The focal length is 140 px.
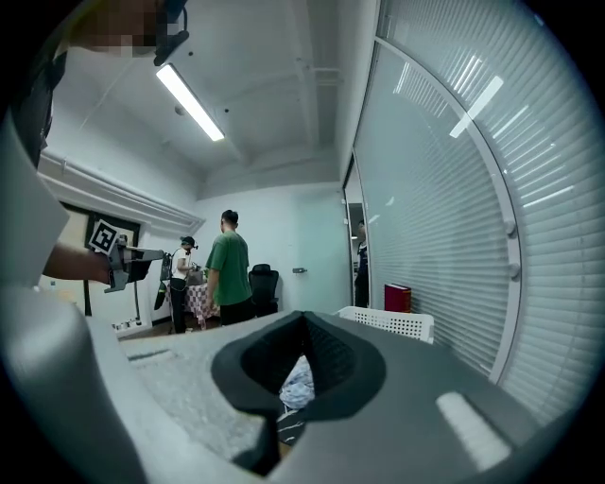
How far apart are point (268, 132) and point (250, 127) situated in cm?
36.7

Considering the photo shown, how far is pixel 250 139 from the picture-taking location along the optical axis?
2440 mm

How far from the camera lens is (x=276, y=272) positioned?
2.31 m

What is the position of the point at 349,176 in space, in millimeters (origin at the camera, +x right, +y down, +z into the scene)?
(698, -1021, 2015)

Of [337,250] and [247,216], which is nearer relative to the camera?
[337,250]

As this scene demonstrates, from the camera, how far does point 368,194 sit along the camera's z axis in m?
1.21

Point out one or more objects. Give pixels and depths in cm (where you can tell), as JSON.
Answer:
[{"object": "basket", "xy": [388, 321], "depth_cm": 49.1}, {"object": "clothes", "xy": [298, 383]}]

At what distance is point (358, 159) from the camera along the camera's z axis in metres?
1.34

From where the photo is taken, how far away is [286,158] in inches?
107.64

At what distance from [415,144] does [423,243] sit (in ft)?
1.57

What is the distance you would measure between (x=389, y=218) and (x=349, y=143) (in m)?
1.28

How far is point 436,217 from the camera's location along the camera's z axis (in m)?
0.46

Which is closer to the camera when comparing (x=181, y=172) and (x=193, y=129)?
(x=193, y=129)

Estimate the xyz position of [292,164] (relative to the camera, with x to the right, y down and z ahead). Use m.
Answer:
(-0.224, -1.586, 2.686)

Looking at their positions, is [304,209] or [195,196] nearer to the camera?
[304,209]

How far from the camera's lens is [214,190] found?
2.92 metres

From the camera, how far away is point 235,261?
124.0 centimetres

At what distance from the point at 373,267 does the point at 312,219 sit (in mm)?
1437
